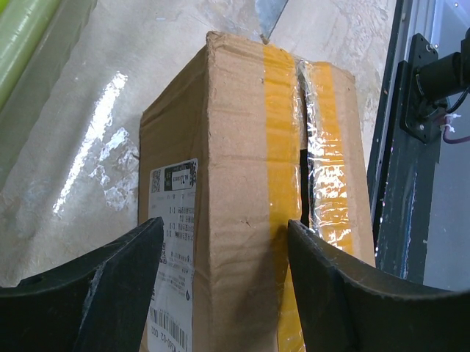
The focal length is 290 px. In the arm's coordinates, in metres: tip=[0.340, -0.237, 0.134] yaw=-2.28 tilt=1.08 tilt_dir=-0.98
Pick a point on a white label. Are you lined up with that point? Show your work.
White label: at (172, 249)
Going straight down, the gripper lands at: (223, 225)
Error right in the picture ≈ -0.017 m
Error up in the picture ≈ -0.014 m
Picture right, in the arm's axes = (cos(yaw), sin(yaw)) = (cos(-2.28), sin(-2.28)) = (-0.651, -0.759)
Picture up, in the arm's axes = (-sin(yaw), cos(yaw)) = (0.759, -0.651)
Move = error right × picture right + error up × picture up = -0.017 × (-0.651, -0.759) + (-0.014) × (0.759, -0.651) = (0.000, 0.022) m
Goal = tip + move = (0.340, -0.237) + (0.000, 0.022) = (0.340, -0.215) m
Distance to move = √(0.000² + 0.022²) = 0.022 m
Lined up (within 0.02 m)? 0.022 ≥ 0.02, so no
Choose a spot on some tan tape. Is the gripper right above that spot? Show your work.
Tan tape: at (279, 132)
Going straight down, the gripper lands at: (223, 225)
Error right in the picture ≈ 0.022 m
Error up in the picture ≈ 0.048 m
Picture right, in the arm's axes = (cos(yaw), sin(yaw)) = (cos(-2.28), sin(-2.28)) = (-0.651, -0.759)
Picture up, in the arm's axes = (-sin(yaw), cos(yaw)) = (0.759, -0.651)
Move = error right × picture right + error up × picture up = 0.022 × (-0.651, -0.759) + 0.048 × (0.759, -0.651) = (0.022, -0.048) m
Goal = tip + move = (0.340, -0.237) + (0.022, -0.048) = (0.362, -0.285) m
Distance to move = √(0.022² + (-0.048)²) = 0.053 m
Lined up (within 0.02 m)? 0.053 ≥ 0.02, so no
